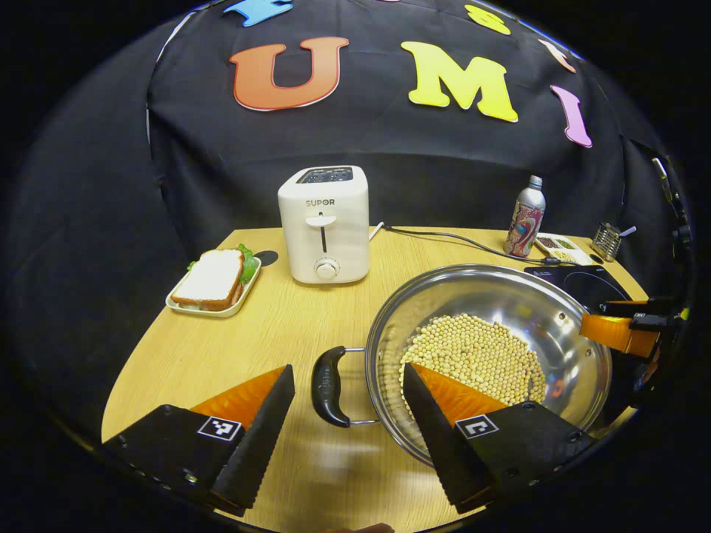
1. Can you see whether the beans near (476, 355) or the tabletop near (265, 333) is farther from the camera?
(A) the tabletop (B) the beans
A
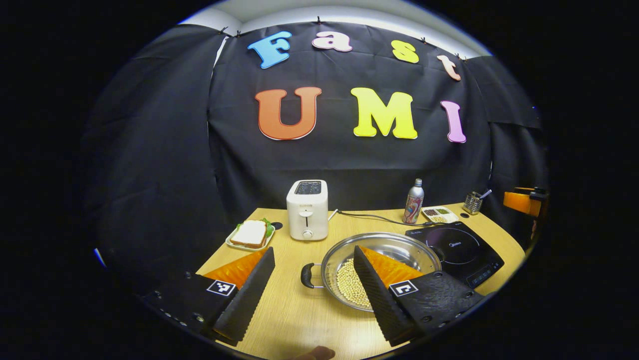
2. Can you see whether the spot at pixel (366, 189) or the spot at pixel (240, 250) is farther from the camera?
(A) the spot at pixel (240, 250) (B) the spot at pixel (366, 189)
B
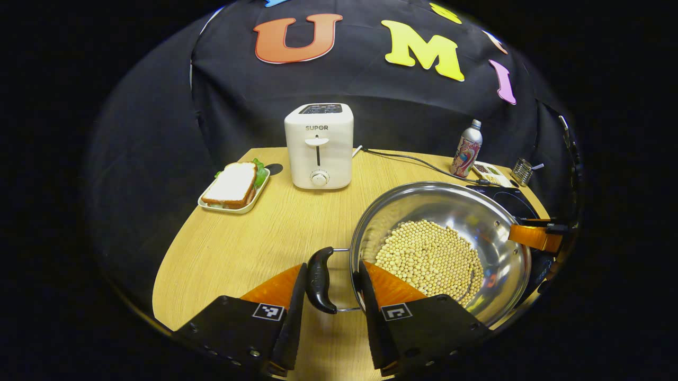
3. Can you see whether the bench near (255, 233) or the spot at pixel (447, 102) is farther from the camera?
(A) the spot at pixel (447, 102) (B) the bench near (255, 233)
A
